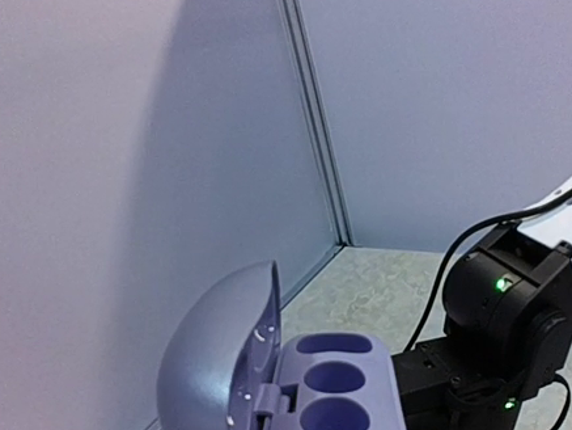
Would you say the point at (327, 114) sits under 20 in away from the camera?
A) Yes B) No
B) No

Would you say the point at (169, 281) sits under 50 in away from the camera?
A) No B) Yes
B) Yes

Would you say the point at (186, 60) sits under 10 in away from the camera?
A) No B) Yes
A) No

Would you say the point at (35, 258) sits under 10 in away from the camera?
A) Yes B) No
B) No

Would you say the point at (132, 370) sits under 40 in away from the camera?
A) Yes B) No
A) Yes

Would you say the point at (280, 413) sits under 6 in away from the camera?
A) No B) Yes
B) Yes

what's the real distance the point at (327, 114) to the point at (53, 274)
A) 25.2 in B) 12.8 in C) 49.6 in
A) 25.2 in

